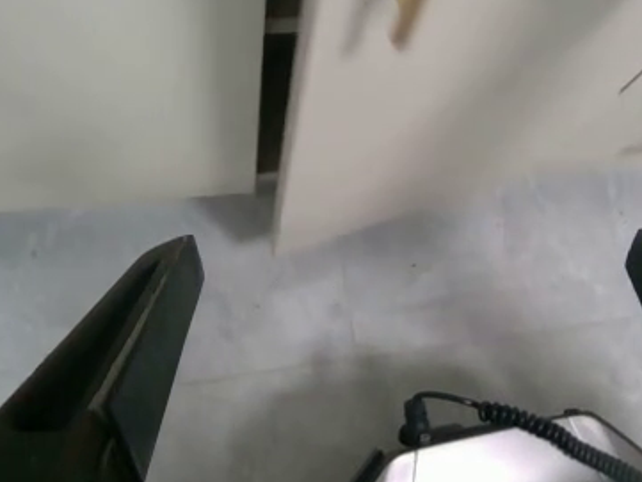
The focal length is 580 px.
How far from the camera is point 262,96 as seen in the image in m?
0.584

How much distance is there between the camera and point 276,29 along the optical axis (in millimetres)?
482

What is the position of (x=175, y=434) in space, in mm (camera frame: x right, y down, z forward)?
(-185, 249, 749)

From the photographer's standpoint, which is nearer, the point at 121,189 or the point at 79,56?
the point at 79,56

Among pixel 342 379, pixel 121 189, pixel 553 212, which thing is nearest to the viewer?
pixel 121 189

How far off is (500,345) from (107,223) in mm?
583

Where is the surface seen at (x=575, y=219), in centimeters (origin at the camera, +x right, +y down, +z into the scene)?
(42.0, -3.6, 92.9)

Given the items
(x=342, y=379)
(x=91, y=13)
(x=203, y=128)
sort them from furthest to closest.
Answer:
1. (x=342, y=379)
2. (x=203, y=128)
3. (x=91, y=13)

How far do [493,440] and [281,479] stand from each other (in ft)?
1.021

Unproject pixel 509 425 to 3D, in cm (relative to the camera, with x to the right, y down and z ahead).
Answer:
(19.2, 18.8, 56.5)

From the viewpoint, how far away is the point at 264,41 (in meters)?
0.524

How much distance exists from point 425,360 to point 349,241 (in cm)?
20.8

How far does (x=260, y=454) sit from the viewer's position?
752mm

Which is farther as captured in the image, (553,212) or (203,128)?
(553,212)

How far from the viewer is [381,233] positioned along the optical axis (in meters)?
0.880

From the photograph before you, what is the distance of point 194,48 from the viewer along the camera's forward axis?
1.588 feet

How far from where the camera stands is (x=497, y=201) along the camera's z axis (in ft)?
3.029

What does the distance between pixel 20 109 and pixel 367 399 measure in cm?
53.0

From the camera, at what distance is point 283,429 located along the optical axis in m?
0.766

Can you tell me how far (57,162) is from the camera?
611 mm

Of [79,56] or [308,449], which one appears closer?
[79,56]

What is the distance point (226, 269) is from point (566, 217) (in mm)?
549

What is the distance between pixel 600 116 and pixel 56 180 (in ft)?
2.030
